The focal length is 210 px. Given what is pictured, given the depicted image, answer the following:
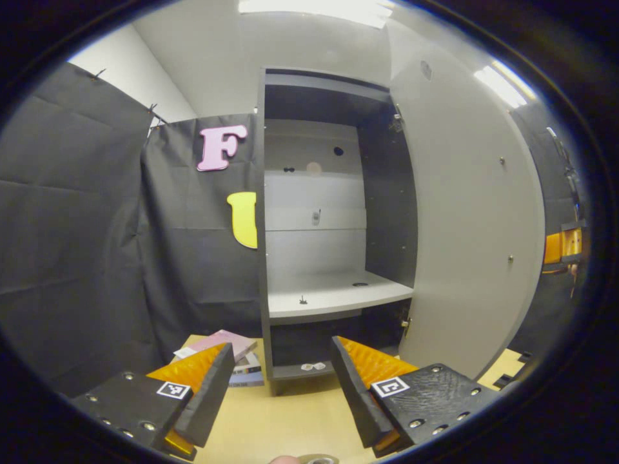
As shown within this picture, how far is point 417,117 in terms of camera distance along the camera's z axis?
1.326 ft

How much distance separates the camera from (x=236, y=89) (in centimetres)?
204.0

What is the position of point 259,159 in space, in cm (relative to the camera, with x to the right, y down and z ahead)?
(-8.9, -15.4, 35.4)

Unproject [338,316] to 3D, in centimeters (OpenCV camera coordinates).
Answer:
(12.7, 37.4, 75.3)

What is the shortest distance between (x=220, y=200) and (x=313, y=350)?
889 mm

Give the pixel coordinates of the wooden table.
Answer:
[275, 419]

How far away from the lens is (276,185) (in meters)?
0.68

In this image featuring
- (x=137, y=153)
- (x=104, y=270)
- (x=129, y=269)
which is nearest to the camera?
(x=104, y=270)

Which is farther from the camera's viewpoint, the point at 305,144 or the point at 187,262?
the point at 187,262

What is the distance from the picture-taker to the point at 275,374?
399 millimetres

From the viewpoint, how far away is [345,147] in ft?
2.48

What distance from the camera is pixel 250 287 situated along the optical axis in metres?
0.95

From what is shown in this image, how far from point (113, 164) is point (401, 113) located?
121.9 cm

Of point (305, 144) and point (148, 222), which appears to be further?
point (148, 222)

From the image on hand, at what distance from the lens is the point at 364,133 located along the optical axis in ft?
2.32

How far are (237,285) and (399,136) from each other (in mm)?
968

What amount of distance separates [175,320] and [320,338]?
77.7 cm

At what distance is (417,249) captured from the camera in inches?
19.20
